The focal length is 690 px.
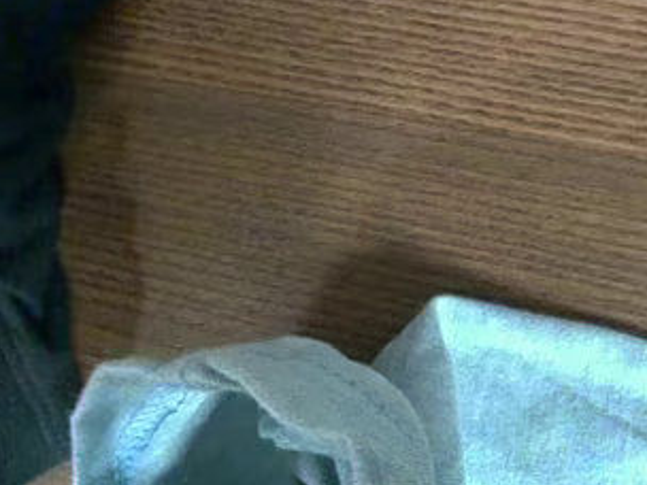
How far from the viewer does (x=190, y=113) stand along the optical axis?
18.0cm

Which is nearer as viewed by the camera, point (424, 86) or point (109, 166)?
point (424, 86)

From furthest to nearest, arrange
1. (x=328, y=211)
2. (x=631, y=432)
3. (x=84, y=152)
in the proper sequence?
(x=84, y=152) → (x=328, y=211) → (x=631, y=432)

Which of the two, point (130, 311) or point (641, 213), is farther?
point (130, 311)

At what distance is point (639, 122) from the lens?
14.5cm

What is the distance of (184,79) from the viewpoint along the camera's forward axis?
180mm

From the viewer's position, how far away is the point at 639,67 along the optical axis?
0.145 meters

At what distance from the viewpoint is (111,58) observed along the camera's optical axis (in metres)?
0.187

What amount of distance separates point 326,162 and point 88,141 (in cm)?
6.4

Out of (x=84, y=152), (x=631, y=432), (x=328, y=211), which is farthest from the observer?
(x=84, y=152)

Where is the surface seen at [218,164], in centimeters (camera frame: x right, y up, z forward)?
(-2.5, 1.9, 17.7)

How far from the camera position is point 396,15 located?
163 millimetres

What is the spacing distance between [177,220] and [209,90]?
3.3 centimetres

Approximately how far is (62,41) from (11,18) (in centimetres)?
1.2

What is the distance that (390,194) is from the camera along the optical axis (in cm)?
16.3

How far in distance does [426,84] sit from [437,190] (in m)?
0.025

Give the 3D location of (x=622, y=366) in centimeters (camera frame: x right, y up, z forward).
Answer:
(6.6, -2.7, 14.3)

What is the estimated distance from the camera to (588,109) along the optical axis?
14.8 centimetres

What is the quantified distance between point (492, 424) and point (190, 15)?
123mm

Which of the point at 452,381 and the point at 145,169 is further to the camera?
the point at 145,169

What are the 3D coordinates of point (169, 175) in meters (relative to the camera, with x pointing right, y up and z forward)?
(-0.038, 0.016, 0.182)

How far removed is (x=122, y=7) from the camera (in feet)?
0.609
